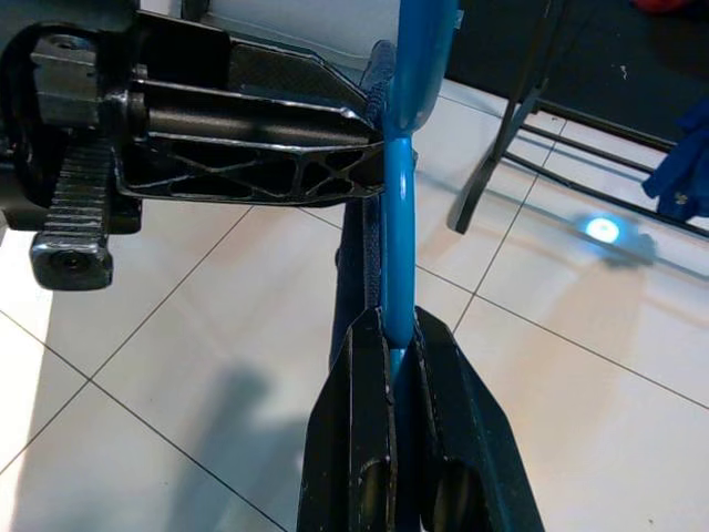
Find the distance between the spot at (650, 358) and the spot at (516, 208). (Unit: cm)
about 38.3 centimetres
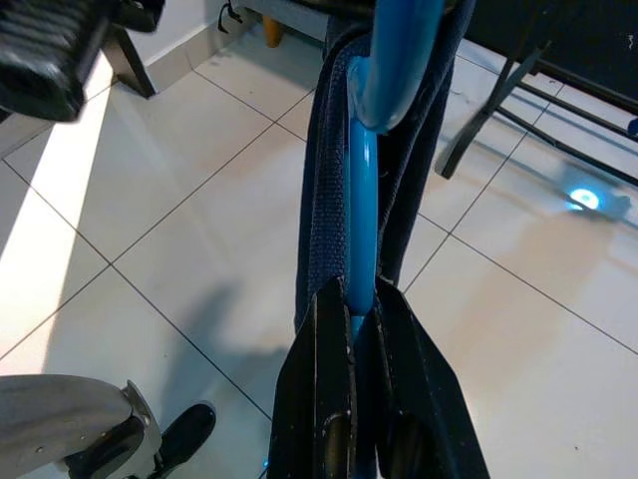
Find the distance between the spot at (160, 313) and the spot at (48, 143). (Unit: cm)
about 58.5 centimetres
